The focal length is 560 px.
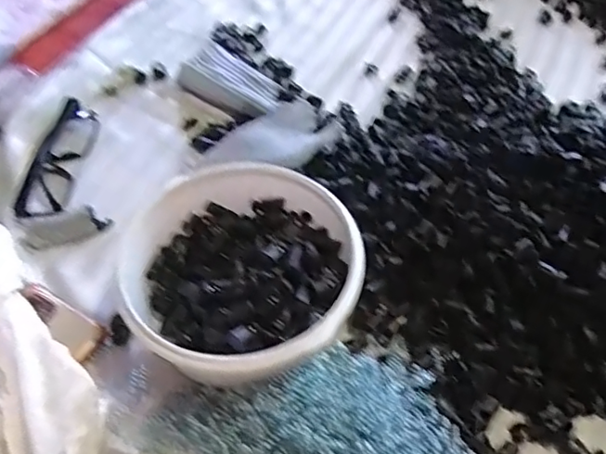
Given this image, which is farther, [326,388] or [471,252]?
[471,252]

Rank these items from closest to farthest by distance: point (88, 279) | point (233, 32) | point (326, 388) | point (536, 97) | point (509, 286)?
point (326, 388) → point (509, 286) → point (88, 279) → point (536, 97) → point (233, 32)

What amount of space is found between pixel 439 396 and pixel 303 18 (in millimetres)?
480

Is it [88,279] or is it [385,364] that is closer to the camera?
[385,364]

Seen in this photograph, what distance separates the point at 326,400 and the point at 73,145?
357 millimetres

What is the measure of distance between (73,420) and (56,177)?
0.251 meters

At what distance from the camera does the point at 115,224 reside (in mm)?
500

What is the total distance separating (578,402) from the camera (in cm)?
39.2

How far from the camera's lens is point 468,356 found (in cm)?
39.8

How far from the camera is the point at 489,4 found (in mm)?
684

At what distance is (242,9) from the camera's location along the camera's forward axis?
2.275ft

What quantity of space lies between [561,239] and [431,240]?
0.319ft

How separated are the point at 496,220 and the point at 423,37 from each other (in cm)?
30.7

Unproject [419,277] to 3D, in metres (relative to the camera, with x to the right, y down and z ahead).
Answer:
(0.090, 0.039, 0.429)

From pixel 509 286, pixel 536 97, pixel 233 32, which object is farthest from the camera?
pixel 233 32

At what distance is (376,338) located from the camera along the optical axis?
1.382 ft

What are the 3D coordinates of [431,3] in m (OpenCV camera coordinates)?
(0.157, -0.272, 0.676)

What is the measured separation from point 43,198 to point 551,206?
43.0cm

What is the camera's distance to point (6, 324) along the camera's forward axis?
395 mm

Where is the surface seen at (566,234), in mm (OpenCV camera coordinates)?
(199, 6, 415)

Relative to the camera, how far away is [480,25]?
2.142ft

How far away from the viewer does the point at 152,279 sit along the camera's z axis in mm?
428

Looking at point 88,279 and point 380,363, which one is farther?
point 88,279
